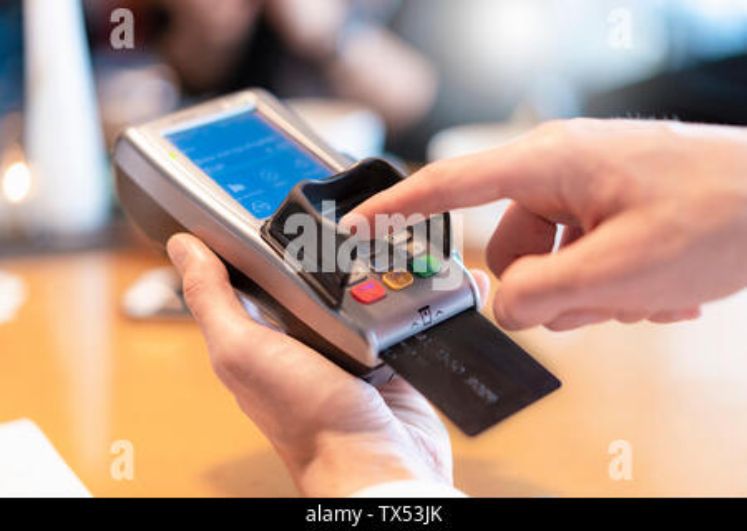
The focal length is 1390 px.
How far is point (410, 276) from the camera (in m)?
0.597
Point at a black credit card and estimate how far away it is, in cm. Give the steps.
Pixel: (470, 370)
Endpoints: (387, 349), (553, 390)
Apparent span = sqrt((553 - 387)^2 + (390 - 349)^2) = 171 px
True span ≈ 7.0 cm
Distance = focal length * true span / apparent span = 1390 * 7.0 / 171 = 56.9 cm
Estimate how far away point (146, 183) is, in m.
0.651
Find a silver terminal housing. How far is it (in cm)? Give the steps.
Pixel: (244, 246)
Endpoints: (122, 133), (424, 329)
Apparent span = sqrt((424 - 122)^2 + (329 - 133)^2) = 360 px
True span ≈ 16.1 cm
Distance = focal length * true span / apparent span = 1390 * 16.1 / 360 = 62.2 cm
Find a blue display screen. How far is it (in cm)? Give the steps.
Pixel: (249, 160)
Endpoints: (166, 133), (327, 176)
Apparent span = sqrt((327 - 166)^2 + (176 - 133)^2) = 167 px
True span ≈ 7.9 cm
Distance = focal length * true span / apparent span = 1390 * 7.9 / 167 = 65.8 cm
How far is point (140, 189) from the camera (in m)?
0.656
